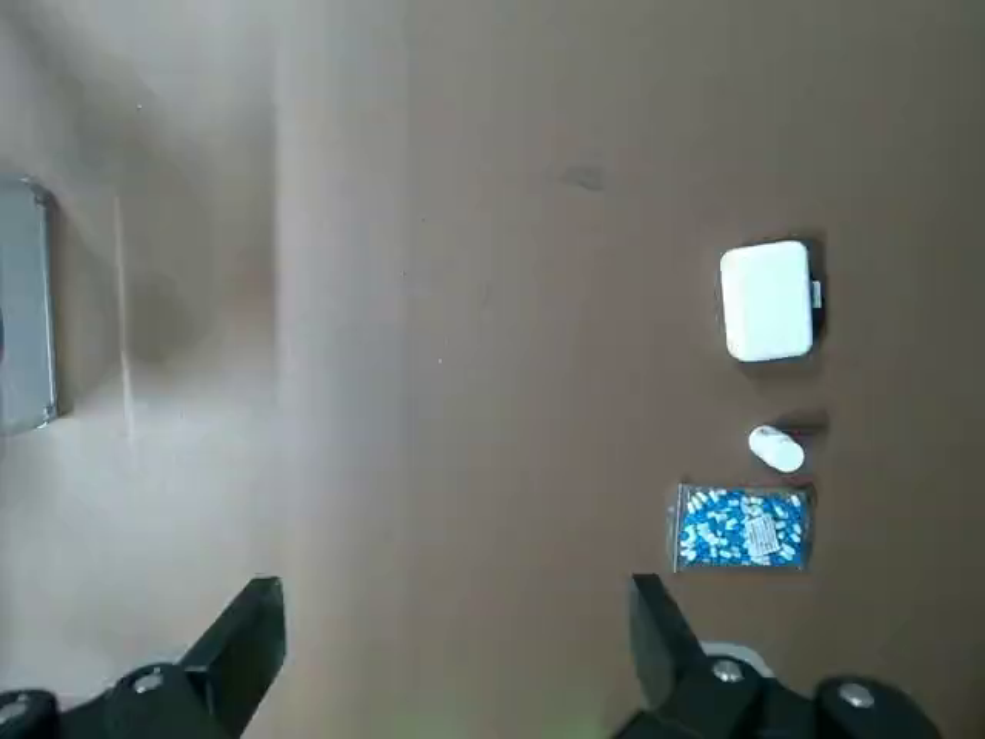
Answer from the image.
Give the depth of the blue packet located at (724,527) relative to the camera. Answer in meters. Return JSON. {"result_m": 0.618}
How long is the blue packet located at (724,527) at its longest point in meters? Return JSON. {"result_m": 0.145}
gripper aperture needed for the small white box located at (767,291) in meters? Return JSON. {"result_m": 0.079}
